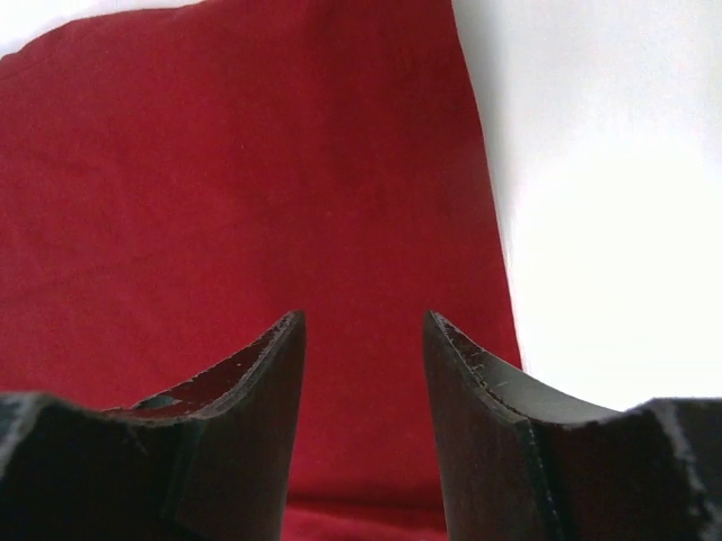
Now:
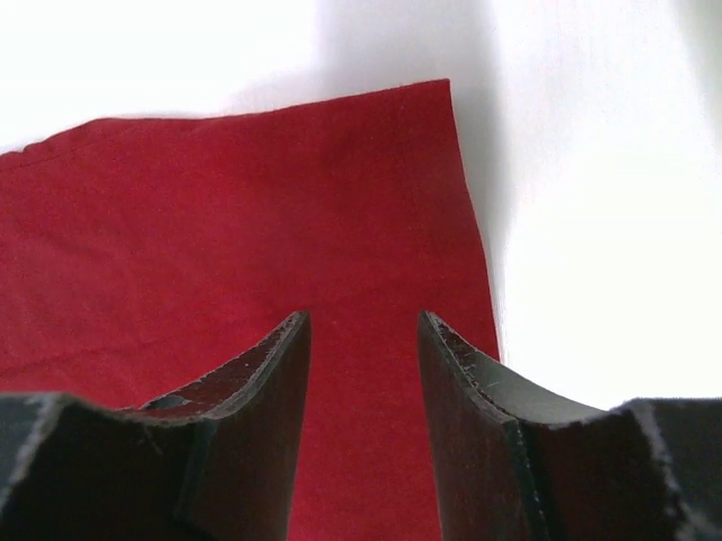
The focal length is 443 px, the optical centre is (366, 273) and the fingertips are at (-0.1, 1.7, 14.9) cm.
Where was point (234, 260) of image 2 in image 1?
[222, 159]
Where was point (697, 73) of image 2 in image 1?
out of view
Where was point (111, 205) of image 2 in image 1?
[94, 114]
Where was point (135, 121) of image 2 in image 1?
[111, 15]
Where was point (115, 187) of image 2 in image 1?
[97, 93]
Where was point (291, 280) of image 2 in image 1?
[282, 172]
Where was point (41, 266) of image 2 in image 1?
[28, 186]
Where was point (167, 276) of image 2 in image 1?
[156, 184]
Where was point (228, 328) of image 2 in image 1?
[221, 232]
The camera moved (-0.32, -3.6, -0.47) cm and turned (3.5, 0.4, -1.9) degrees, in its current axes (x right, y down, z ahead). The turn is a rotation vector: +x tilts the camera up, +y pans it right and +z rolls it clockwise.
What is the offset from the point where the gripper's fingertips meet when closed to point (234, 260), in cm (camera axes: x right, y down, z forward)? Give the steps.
Match in image 1: (222, 159)
Lens distortion: small
Without the rotation = (222, 159) rotated by (-3.5, -0.4, 1.9) degrees = (224, 183)
Disparity in y = 183 - 260 = -77 px
Pixels from centre = 183 - 273 = -90 px
Depth = (focal length × move down - pixels from centre × move ahead) / disparity = (443 × (-3.6) - (-90) × (-0.47)) / (-77) = (-1594.8 - 42.3) / (-77) = -1637.1 / (-77) = 21.3 cm
Right of the camera = (x - centre x) × depth / focal length = (234 - 366) × 21.3 / 443 = -6.3 cm
Down from the camera = (y - centre y) × depth / focal length = (260 - 273) × 21.3 / 443 = -0.6 cm
From the fingertips = (right, down, depth) - fingertips = (-6.3, -0.6, 21.3) - (-0.1, 1.7, 14.9) = (-6.2, -2.3, 6.4) cm
Would closing now pinch that exact spot? no
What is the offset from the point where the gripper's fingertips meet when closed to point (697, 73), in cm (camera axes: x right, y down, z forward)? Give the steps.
Match in image 1: out of view, so can't triangulate
Depth by eye ≈ 14.0 cm
Right of the camera ≈ 10.6 cm
Down from the camera ≈ -6.4 cm
From the fingertips = (right, down, depth) - fingertips = (10.6, -6.4, 14.0) - (-0.1, 1.7, 14.9) = (10.7, -8.1, -0.9) cm
Would closing now pinch that exact spot? no
